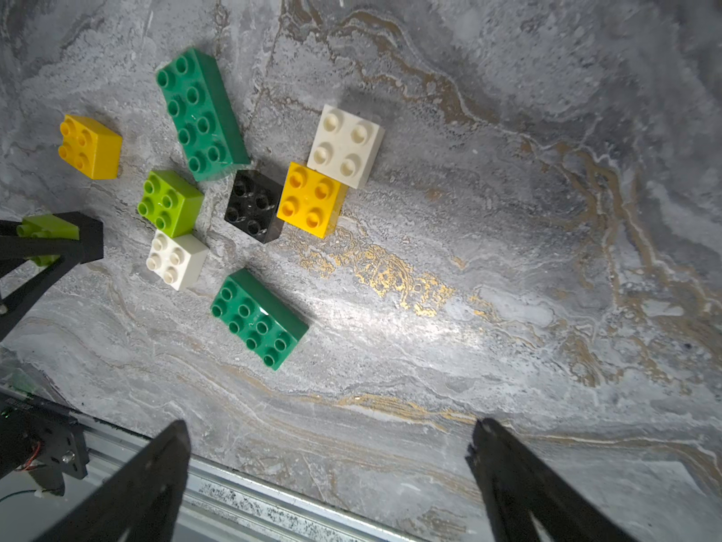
(1) Find the depth of the spot at (140, 162).
(A) 383 mm (B) 214 mm (C) 687 mm (D) 119 mm
Solution: B
(2) Find the depth of the spot at (13, 96).
(A) 225 mm (B) 132 mm (C) 46 mm (D) 78 mm
Solution: A
(3) Find the depth of the spot at (130, 27).
(A) 101 mm (B) 351 mm (C) 188 mm (D) 657 mm
Solution: C
(4) Find the depth of the spot at (460, 272).
(A) 288 mm (B) 181 mm
Solution: B
(5) Find the depth of the spot at (119, 451).
(A) 312 mm (B) 631 mm
Solution: A
(6) Find the depth of the spot at (613, 55).
(A) 288 mm (B) 141 mm
Solution: B
(7) How much is the distance from the spot at (130, 27) to the spot at (140, 162)?
(A) 36 mm (B) 54 mm (C) 82 mm (D) 123 mm
Solution: C
